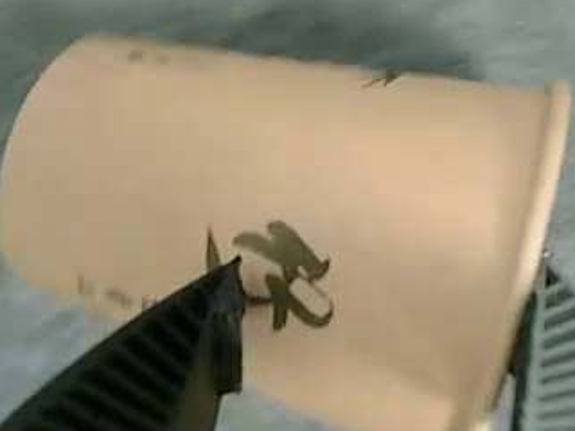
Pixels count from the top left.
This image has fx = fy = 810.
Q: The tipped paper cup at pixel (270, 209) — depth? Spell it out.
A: one hundred thirty-five millimetres
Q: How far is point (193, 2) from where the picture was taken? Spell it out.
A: one hundred seventy-one millimetres
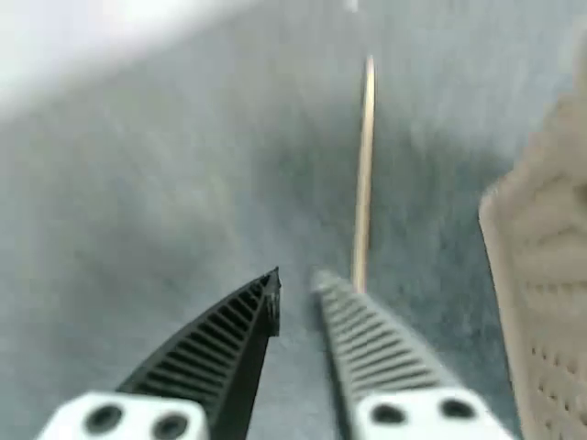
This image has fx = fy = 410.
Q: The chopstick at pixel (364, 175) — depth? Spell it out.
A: two hundred thirty-seven millimetres
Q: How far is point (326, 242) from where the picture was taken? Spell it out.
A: two hundred thirty-four millimetres
